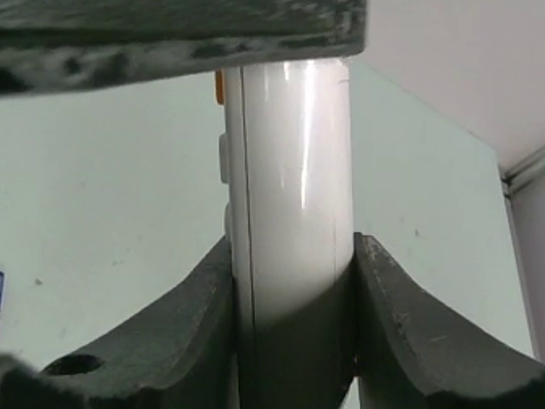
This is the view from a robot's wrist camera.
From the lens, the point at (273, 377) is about 11.6cm away.
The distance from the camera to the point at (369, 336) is 10.3cm.
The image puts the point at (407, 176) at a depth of 73.2cm.
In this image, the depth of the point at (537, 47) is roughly 75.3cm.
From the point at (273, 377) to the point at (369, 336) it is 2.2cm.
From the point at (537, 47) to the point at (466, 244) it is 25.9cm.
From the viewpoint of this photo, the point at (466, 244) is 73.2cm away.
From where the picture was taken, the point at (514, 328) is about 70.5cm away.
